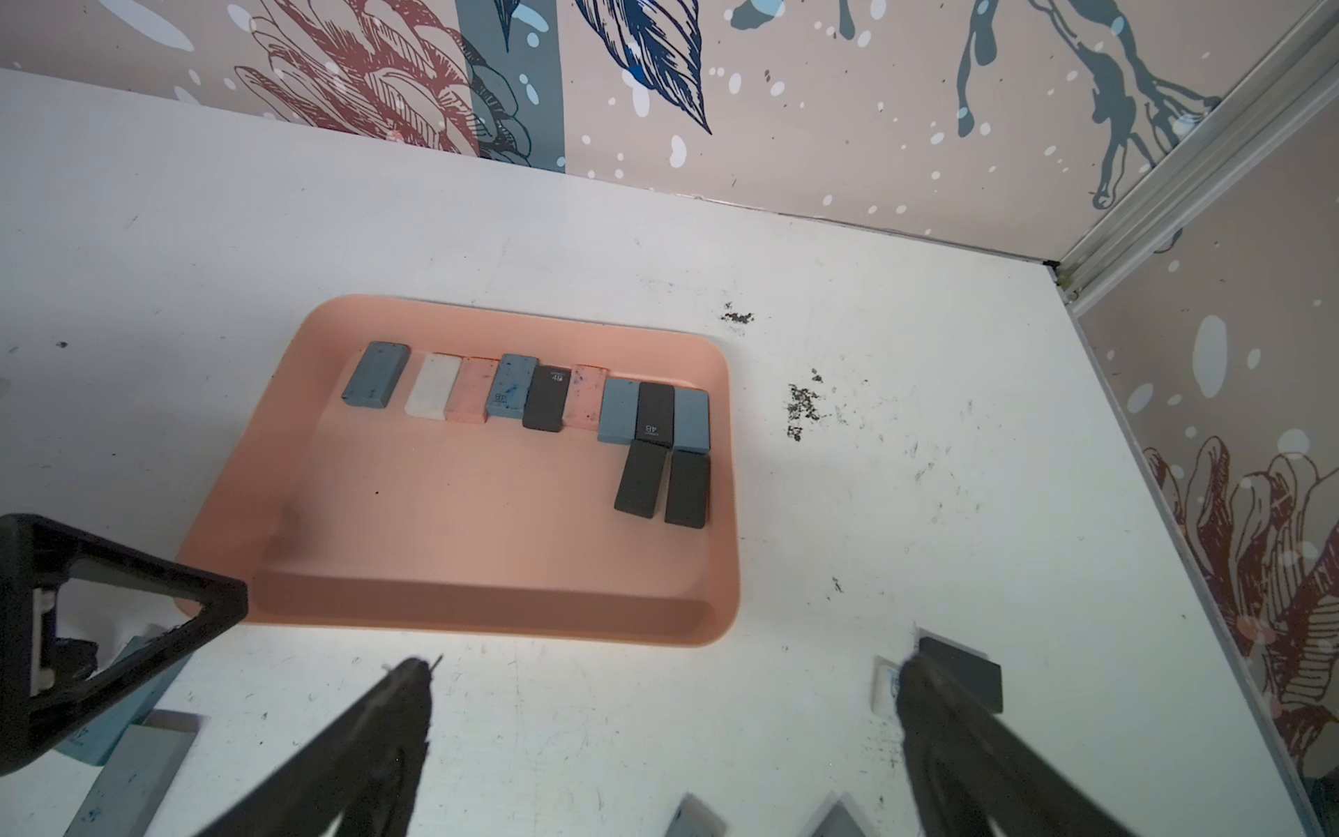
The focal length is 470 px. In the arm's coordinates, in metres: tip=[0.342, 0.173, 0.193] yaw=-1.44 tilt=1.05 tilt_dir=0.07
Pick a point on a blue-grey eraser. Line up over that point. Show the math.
Blue-grey eraser: pixel (383, 361)
Where the gripper would land: (631, 722)
Gap right in the image ≈ -0.177 m
Gap up in the image ≈ 0.191 m
Image right, in the arm's axes = (cos(yaw), sin(yaw)) = (cos(-1.44), sin(-1.44)) = (0.130, -0.991)
Image up, in the arm's axes = (-sin(yaw), cos(yaw)) = (0.991, 0.130)
Move = gap right × image right + gap up × image up = -0.177 × (0.130, -0.991) + 0.191 × (0.991, 0.130) = (0.166, 0.200) m
Target = tip + move = (0.342, 0.173) + (0.166, 0.200) = (0.508, 0.373) m
Length of the move = √(0.166² + 0.200²) = 0.260 m
Lined up already (within 0.02 m)? 0.260 ≥ 0.02, so no
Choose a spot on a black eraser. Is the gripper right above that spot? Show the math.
Black eraser: pixel (690, 466)
Where the gripper would land: (631, 722)
Gap right in the image ≈ 0.033 m
Gap up in the image ≈ 0.134 m
Image right, in the arm's axes = (cos(yaw), sin(yaw)) = (cos(-1.44), sin(-1.44)) = (0.130, -0.991)
Image up, in the arm's axes = (-sin(yaw), cos(yaw)) = (0.991, 0.130)
Move = gap right × image right + gap up × image up = 0.033 × (0.130, -0.991) + 0.134 × (0.991, 0.130) = (0.137, -0.015) m
Target = tip + move = (0.342, 0.173) + (0.137, -0.015) = (0.479, 0.158) m
Length of the move = √(0.137² + (-0.015)²) = 0.138 m
Lined up (within 0.02 m)? 0.138 ≥ 0.02, so no
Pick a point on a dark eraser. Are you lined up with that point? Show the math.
Dark eraser: pixel (546, 402)
Where the gripper would land: (631, 722)
Gap right in the image ≈ -0.065 m
Gap up in the image ≈ 0.170 m
Image right, in the arm's axes = (cos(yaw), sin(yaw)) = (cos(-1.44), sin(-1.44)) = (0.130, -0.991)
Image up, in the arm's axes = (-sin(yaw), cos(yaw)) = (0.991, 0.130)
Move = gap right × image right + gap up × image up = -0.065 × (0.130, -0.991) + 0.170 × (0.991, 0.130) = (0.160, 0.087) m
Target = tip + move = (0.342, 0.173) + (0.160, 0.087) = (0.502, 0.260) m
Length of the move = √(0.160² + 0.087²) = 0.182 m
Lined up (within 0.02 m)? 0.182 ≥ 0.02, so no
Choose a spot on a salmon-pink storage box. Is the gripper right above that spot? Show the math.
Salmon-pink storage box: pixel (383, 518)
Where the gripper would land: (631, 722)
Gap right in the image ≈ -0.150 m
Gap up in the image ≈ 0.093 m
Image right, in the arm's axes = (cos(yaw), sin(yaw)) = (cos(-1.44), sin(-1.44)) = (0.130, -0.991)
Image up, in the arm's axes = (-sin(yaw), cos(yaw)) = (0.991, 0.130)
Move = gap right × image right + gap up × image up = -0.150 × (0.130, -0.991) + 0.093 × (0.991, 0.130) = (0.073, 0.161) m
Target = tip + move = (0.342, 0.173) + (0.073, 0.161) = (0.415, 0.334) m
Length of the move = √(0.073² + 0.161²) = 0.177 m
Lined up (within 0.02 m)? 0.177 ≥ 0.02, so no
